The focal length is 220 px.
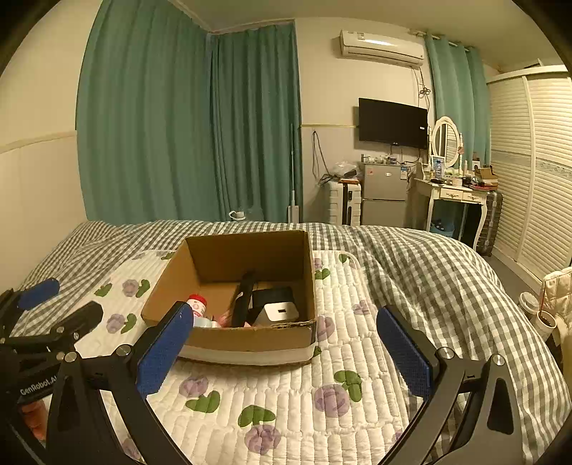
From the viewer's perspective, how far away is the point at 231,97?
1903 millimetres

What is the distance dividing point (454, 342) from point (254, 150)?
2235mm

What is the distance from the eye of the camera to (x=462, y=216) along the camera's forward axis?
5.900 feet

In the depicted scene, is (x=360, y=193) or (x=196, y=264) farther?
(x=360, y=193)

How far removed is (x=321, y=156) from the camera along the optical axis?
1.996 metres

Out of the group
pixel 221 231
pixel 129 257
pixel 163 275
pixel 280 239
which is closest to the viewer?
pixel 163 275

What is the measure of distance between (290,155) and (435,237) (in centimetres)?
192.5

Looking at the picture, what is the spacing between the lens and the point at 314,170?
2060 millimetres

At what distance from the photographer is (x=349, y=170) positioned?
5.532ft

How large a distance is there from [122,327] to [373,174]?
179.0 centimetres

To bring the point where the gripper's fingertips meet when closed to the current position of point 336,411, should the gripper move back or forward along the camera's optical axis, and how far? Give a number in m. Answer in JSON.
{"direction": "forward", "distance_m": 0.061}

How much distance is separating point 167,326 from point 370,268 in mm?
391

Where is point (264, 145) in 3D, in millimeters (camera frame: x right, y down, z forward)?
(-207, -941, 2049)

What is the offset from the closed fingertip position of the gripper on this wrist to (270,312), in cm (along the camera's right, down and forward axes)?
(-2.1, 5.8, 14.9)

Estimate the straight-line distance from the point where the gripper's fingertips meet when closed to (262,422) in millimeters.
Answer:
189

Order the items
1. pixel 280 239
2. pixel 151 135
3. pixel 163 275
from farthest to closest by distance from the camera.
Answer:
pixel 151 135
pixel 280 239
pixel 163 275

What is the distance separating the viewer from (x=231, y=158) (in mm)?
2148

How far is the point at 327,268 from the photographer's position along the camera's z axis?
0.429 m

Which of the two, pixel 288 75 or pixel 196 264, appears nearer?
pixel 196 264

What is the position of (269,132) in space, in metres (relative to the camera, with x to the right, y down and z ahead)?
(-0.161, -1.069, 2.019)

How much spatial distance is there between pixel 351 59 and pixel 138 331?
98.20 inches

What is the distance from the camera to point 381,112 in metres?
1.669

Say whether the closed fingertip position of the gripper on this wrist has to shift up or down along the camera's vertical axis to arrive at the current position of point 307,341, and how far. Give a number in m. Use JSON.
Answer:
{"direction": "down", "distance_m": 0.077}

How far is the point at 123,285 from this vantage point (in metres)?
0.360

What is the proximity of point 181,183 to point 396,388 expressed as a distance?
179.8 cm

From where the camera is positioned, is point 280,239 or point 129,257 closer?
point 280,239

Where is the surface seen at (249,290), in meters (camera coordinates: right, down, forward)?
(-0.057, 0.079, 0.339)
